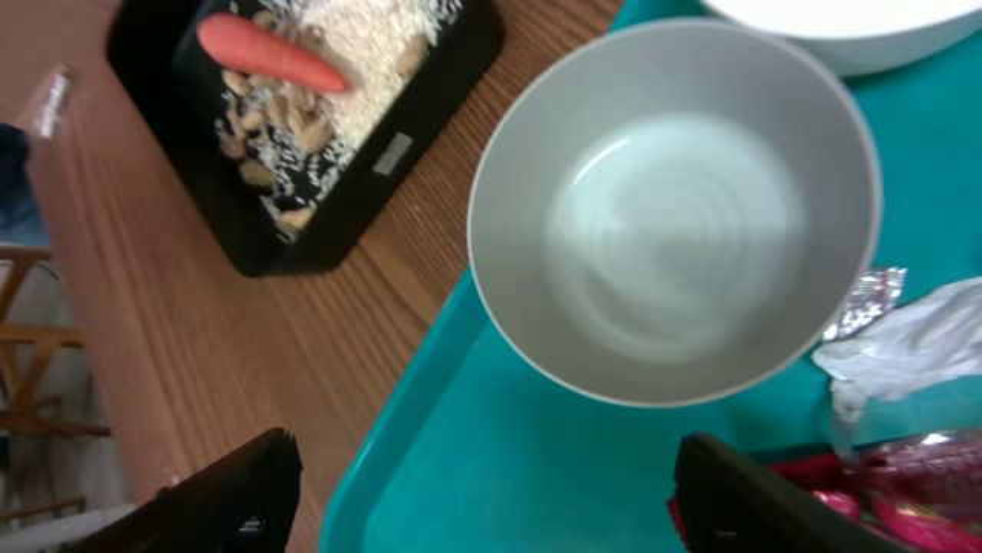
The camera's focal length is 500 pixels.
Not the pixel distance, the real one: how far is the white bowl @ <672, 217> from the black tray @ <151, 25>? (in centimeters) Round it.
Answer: roughly 39 centimeters
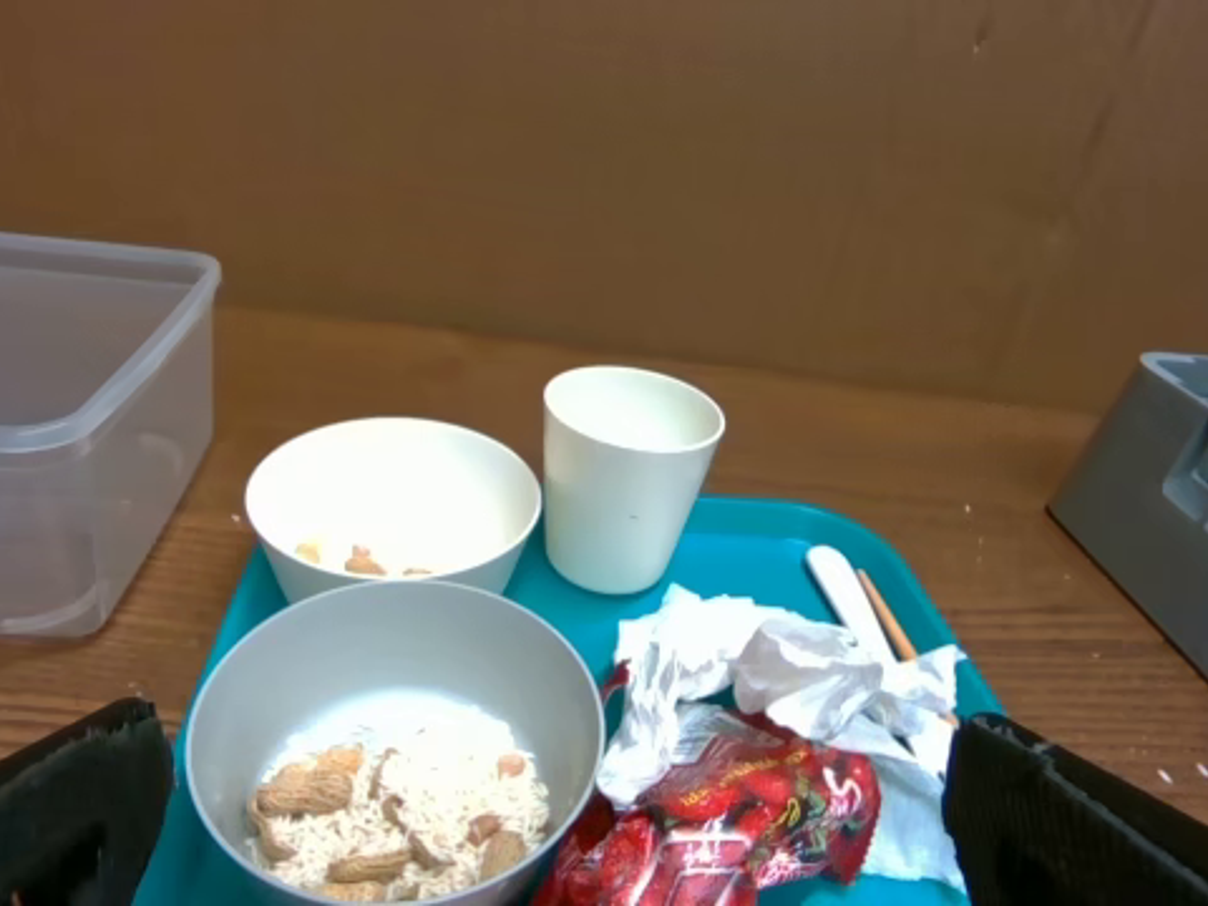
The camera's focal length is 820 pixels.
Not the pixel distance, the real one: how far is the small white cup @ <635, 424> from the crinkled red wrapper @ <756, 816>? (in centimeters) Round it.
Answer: roughly 20 centimeters
